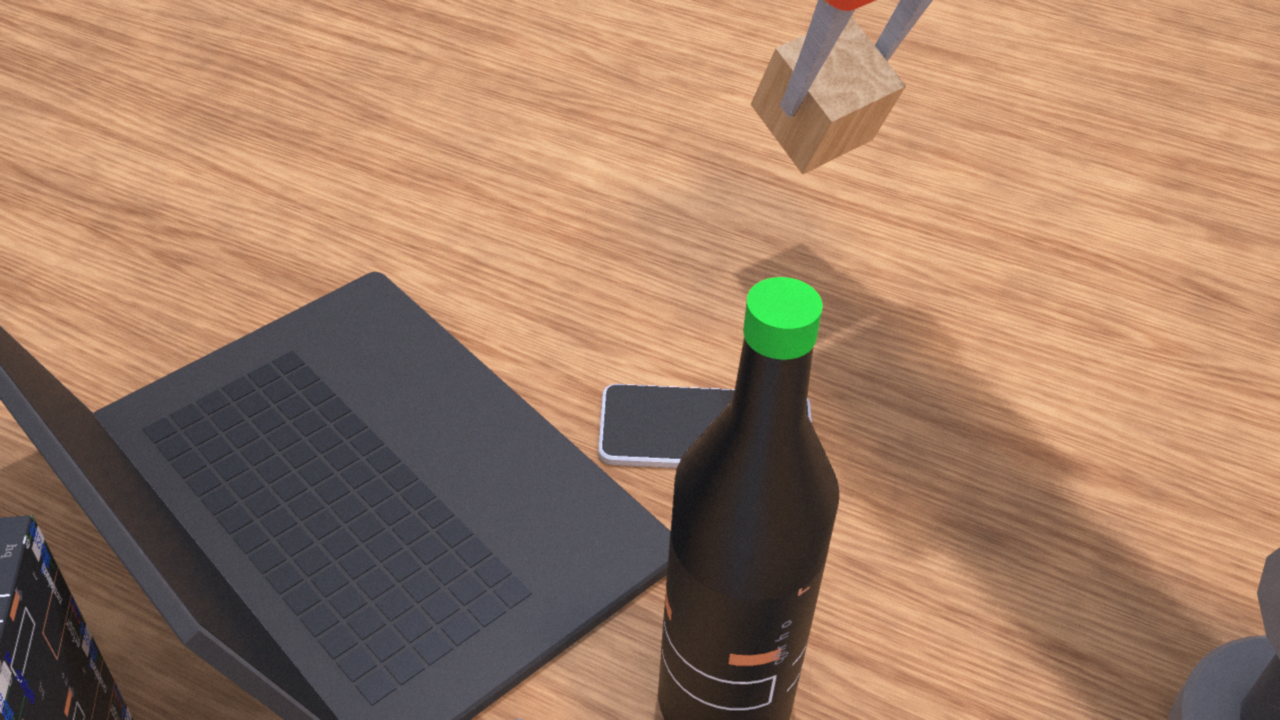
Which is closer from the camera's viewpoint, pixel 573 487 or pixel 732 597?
pixel 732 597

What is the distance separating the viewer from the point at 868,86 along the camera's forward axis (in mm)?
830

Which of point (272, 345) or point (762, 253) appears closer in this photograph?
point (272, 345)

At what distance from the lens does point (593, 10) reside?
123.9 centimetres

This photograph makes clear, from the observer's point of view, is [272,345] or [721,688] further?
[272,345]

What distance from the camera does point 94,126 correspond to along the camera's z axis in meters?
1.083

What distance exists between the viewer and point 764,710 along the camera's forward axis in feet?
2.192

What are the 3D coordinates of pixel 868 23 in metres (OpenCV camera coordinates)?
(0.219, -0.323, 1.238)

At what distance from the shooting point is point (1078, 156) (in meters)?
1.096

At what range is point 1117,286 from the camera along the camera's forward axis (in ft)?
3.216

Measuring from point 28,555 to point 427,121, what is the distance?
0.620 meters

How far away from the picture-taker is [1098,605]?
77.5cm

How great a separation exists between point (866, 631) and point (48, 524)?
50.2cm

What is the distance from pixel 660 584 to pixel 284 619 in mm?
220

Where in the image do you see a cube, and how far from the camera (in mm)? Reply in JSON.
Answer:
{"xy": [830, 100], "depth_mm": 820}

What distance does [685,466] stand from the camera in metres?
0.586

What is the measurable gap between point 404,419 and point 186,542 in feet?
0.577

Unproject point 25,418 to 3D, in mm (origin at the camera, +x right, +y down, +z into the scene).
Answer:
(-276, 26, 579)
